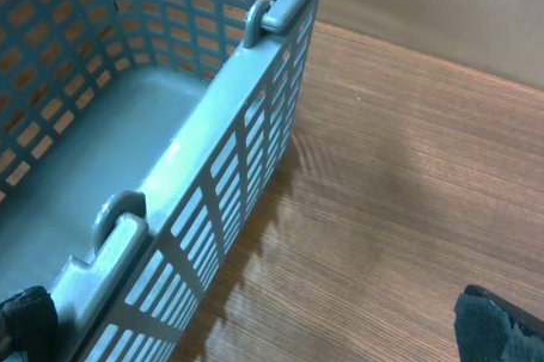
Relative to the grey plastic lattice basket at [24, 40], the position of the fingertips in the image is lower.
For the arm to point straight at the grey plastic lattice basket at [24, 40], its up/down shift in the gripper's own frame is 2.7 cm up.
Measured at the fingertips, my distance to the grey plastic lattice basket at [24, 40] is 36.0 cm.
